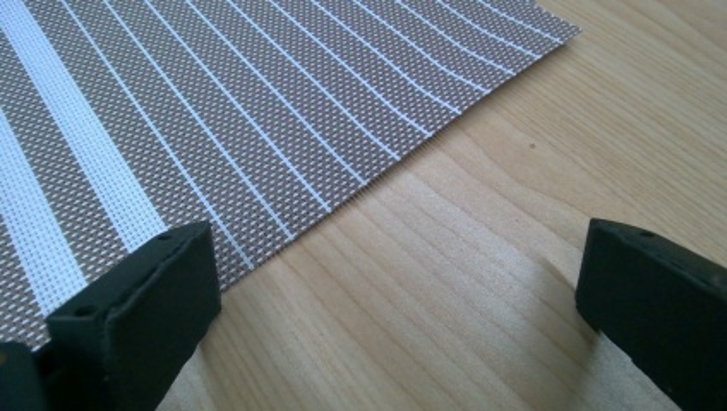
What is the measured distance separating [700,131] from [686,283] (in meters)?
0.12

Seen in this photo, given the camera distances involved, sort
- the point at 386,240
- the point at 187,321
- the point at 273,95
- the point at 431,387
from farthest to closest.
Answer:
the point at 273,95
the point at 386,240
the point at 431,387
the point at 187,321

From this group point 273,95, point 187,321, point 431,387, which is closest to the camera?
point 187,321

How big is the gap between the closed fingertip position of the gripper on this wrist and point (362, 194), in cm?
2.8

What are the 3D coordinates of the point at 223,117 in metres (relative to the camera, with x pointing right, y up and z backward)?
(-0.057, 0.036, -0.153)

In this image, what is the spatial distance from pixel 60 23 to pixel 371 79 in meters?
0.16

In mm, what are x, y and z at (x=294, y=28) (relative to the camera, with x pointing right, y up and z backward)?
(-33, 85, -178)

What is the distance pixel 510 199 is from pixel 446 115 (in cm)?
4.2

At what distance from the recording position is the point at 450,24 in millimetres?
176

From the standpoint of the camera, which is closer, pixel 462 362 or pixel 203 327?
pixel 203 327

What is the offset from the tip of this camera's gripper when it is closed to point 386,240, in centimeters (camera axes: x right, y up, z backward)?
(-0.1, -0.6, -1.6)

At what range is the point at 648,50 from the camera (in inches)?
6.64

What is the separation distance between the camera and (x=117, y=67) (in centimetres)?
16.9

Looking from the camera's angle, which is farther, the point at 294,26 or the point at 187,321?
the point at 294,26

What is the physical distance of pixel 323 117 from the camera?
0.15 m

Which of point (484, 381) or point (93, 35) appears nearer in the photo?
point (484, 381)

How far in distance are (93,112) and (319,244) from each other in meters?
0.12

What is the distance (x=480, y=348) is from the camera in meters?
0.11

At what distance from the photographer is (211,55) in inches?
6.71

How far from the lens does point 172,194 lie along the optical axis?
13.8cm

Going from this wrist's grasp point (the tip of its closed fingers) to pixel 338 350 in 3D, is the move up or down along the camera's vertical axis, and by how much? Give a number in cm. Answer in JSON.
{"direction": "down", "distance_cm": 3.8}

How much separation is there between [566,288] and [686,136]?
3.43 inches

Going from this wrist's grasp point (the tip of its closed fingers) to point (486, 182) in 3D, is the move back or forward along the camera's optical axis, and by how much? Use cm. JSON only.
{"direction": "forward", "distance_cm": 2.6}

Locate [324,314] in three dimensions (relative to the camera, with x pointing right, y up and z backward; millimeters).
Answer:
(-12, -35, -118)

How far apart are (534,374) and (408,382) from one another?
3.7cm

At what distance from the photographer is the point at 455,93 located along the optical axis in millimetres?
156

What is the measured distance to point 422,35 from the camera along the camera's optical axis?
17.3cm
